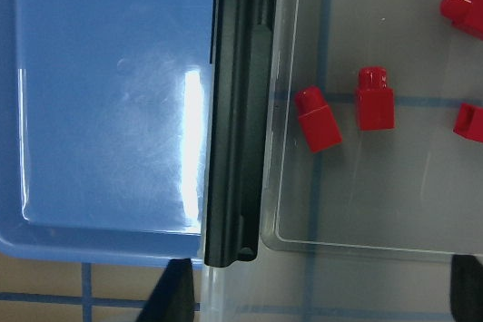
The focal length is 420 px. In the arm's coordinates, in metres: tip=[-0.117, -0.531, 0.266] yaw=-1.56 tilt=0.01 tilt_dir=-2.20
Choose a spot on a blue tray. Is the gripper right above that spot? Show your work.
Blue tray: pixel (103, 3)
Where the gripper would land: (298, 139)
Error right in the image ~ -0.185 m
Error up in the image ~ 0.138 m
Image right, in the arm's axes = (cos(yaw), sin(yaw)) = (cos(-1.56), sin(-1.56)) = (0.011, -1.000)
Image up, in the arm's axes = (-sin(yaw), cos(yaw)) = (1.000, 0.011)
Move = error right * image right + error up * image up = -0.185 * (0.011, -1.000) + 0.138 * (1.000, 0.011) = (0.136, 0.187) m
Target = tip + move = (-0.117, -0.531) + (0.136, 0.187) = (0.019, -0.344) m
Distance to move = sqrt(0.136**2 + 0.187**2) = 0.231 m
Lined up (within 0.02 m)? 0.231 >= 0.02, so no
